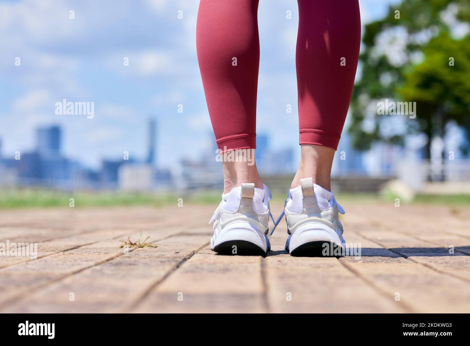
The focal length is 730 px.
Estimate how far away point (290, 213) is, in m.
1.116
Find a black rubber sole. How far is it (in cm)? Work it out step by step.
Position in the image: (239, 248)
Edge pixels: (214, 247), (263, 250)
Span in the image = sqrt((263 - 214)^2 + (250 - 247)^2) = 49 px
Physical span: about 7.4 cm
Distance = focal length * physical span / span in the image = 730 * 7.4 / 49 = 110.2 cm
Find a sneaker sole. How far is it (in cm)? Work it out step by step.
Position in the image: (315, 242)
Edge pixels: (287, 241), (342, 244)
Span in the image = sqrt((342 - 287)^2 + (244 - 241)^2) = 55 px
Physical span: about 8.0 cm
Distance = focal length * physical span / span in the image = 730 * 8.0 / 55 = 106.2 cm
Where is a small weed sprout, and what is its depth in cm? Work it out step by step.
Position in the image: (136, 243)
Edge pixels: (119, 240), (158, 245)
Span in the image = sqrt((158 - 119)^2 + (245 - 240)^2) = 39 px
Physical span: about 6.5 cm
Distance = focal length * physical span / span in the image = 730 * 6.5 / 39 = 121.7 cm
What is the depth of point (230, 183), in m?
1.122
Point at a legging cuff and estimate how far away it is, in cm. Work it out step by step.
Position in the image: (319, 138)
Edge pixels: (300, 135), (338, 141)
Span in the image = sqrt((338 - 300)^2 + (141 - 135)^2) = 38 px
Physical span: about 6.0 cm
Distance = focal length * physical span / span in the image = 730 * 6.0 / 38 = 115.3 cm
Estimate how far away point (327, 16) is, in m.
1.103
